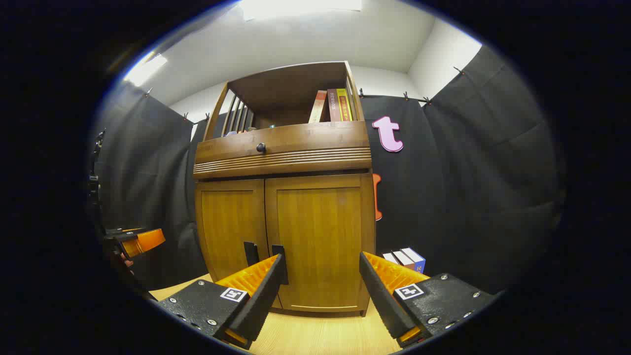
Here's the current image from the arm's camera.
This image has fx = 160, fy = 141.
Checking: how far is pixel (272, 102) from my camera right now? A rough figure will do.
~854 mm
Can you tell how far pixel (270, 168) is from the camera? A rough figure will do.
~428 mm
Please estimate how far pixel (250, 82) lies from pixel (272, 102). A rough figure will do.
~241 mm
